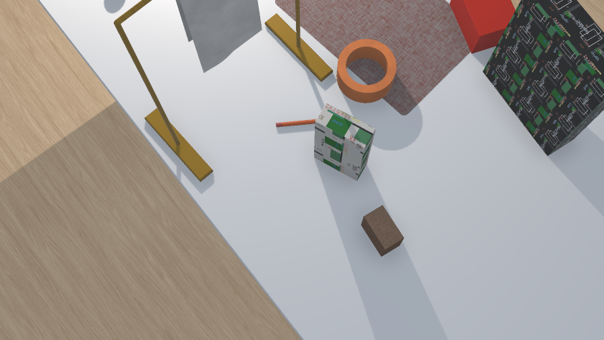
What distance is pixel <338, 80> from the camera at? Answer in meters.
1.37m.
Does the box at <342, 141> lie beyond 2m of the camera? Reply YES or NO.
NO.
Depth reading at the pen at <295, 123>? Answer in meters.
1.35m.
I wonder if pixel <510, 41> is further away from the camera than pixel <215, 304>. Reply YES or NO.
NO.
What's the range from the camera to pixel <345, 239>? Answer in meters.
1.30m.
